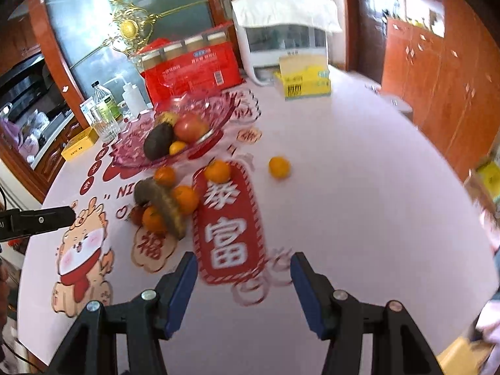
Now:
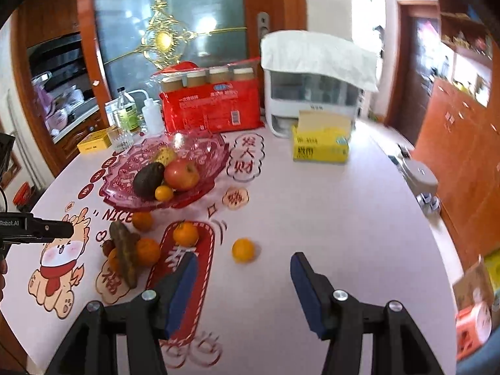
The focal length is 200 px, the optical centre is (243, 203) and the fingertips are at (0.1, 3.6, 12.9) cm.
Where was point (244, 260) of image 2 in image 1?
[283, 176]
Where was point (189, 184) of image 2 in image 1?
[202, 133]
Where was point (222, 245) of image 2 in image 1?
[256, 171]
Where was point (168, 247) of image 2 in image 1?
[202, 191]
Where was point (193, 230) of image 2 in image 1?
[223, 166]
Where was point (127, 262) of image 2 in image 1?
[171, 209]
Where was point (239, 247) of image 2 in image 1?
[276, 163]
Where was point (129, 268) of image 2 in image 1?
[174, 215]
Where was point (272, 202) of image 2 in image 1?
[283, 131]
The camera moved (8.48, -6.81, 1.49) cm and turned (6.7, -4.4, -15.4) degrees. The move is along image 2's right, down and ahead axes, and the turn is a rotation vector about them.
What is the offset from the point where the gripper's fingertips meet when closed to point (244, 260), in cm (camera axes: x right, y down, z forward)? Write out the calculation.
Match in image 1: (283, 176)
Lens distortion: small
Without the rotation = (283, 176) rotated by (-6.7, 4.4, 15.4) degrees = (302, 213)
Disparity in x = 302 - 244 = 58 px
Pixels from centre = 302 - 243 = 59 px
Depth = (focal length × move right - pixels from centre × move ahead) / disparity = (200 × 8.48 - 59 × 1.49) / 58 = (1696 - 87.91) / 58 = 1608.09 / 58 = 27.7 cm
Right of the camera ≈ 0.1 cm
Down from the camera ≈ 8.2 cm
From the fingertips = (right, down, depth) - fingertips = (0.1, 8.2, 27.7) - (0.1, 3.6, 12.9) = (0.0, 4.6, 14.8) cm
Is that point where the fingertips would close? no
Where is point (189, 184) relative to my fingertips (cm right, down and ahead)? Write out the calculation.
Match in image 1: (202, 133)
Lens distortion: small
Without the rotation = (202, 133) rotated by (-6.7, 4.4, 15.4) degrees = (235, 153)
Disparity in x = 235 - 189 = 46 px
Pixels from centre = 235 - 243 = -8 px
Depth = (focal length × move right - pixels from centre × move ahead) / disparity = (200 × 8.48 - (-8) × 1.49) / 46 = (1696 - (-11.92)) / 46 = 1707.92 / 46 = 37.1 cm
Right of the camera ≈ -10.4 cm
Down from the camera ≈ -3.7 cm
From the fingertips = (right, down, depth) - fingertips = (-10.4, -3.7, 37.1) - (0.1, 3.6, 12.9) = (-10.5, -7.3, 24.2) cm
Is that point where the fingertips would close? no
